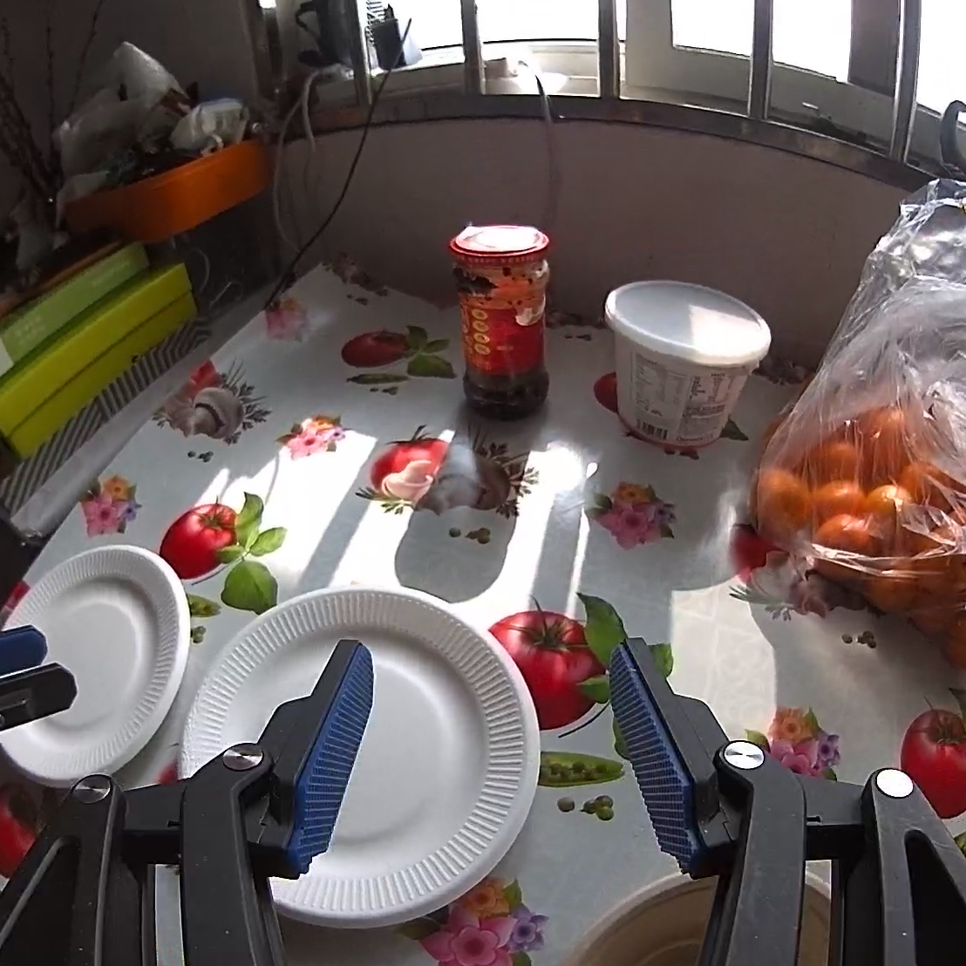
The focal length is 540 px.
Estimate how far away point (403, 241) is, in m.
0.565
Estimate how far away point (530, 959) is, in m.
0.168
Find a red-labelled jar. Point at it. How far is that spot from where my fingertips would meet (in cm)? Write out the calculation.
Where the fingertips would meet: pixel (491, 661), depth ≈ 12.9 cm
Red-labelled jar: pixel (500, 263), depth ≈ 31.1 cm
Forward = object depth - fingertip depth = 31.1 - 12.9 = 18.2 cm
Right of the fingertips ≈ 0.7 cm
Down from the fingertips ≈ -19.3 cm
Total distance = √(forward² + right² + down²) = √(18.2² + 0.7² + (-19.3)²) = 26.5 cm
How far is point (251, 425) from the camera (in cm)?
42.6
